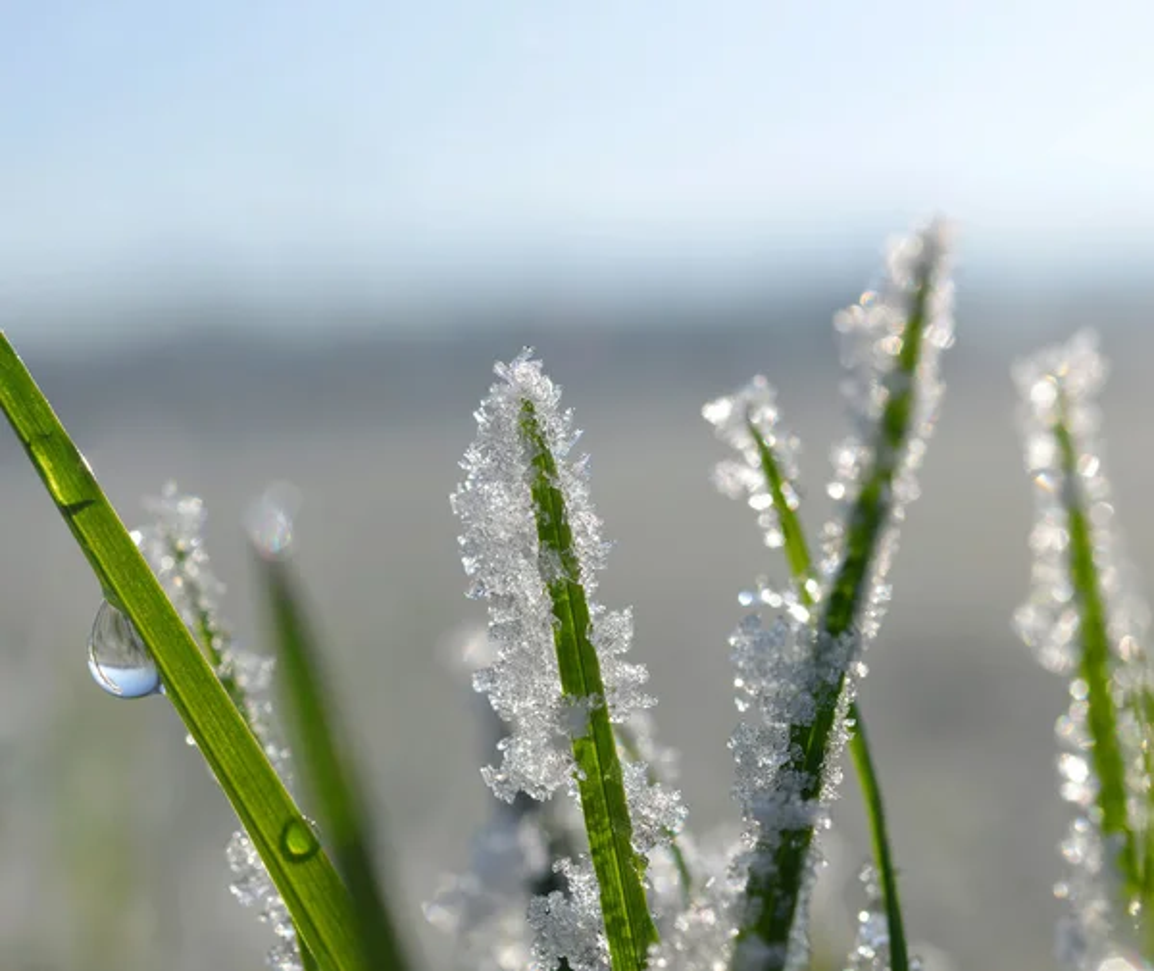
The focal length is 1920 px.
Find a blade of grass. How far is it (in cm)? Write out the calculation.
Pixel: (831, 629)
Edge pixels: (768, 964), (929, 260)
Size in the image = √((929 - 768)² + (964 - 260)²) = 722 px
Actual size ≈ 2.3 cm
Distance from the camera = focal length · actual size / size in the image = 1920 · 2.3 / 722 = 6.1 cm
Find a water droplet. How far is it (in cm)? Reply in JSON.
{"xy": [120, 656], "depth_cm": 7.1}
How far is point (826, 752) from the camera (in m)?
0.061
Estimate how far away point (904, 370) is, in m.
0.063
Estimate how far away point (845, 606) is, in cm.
6.0
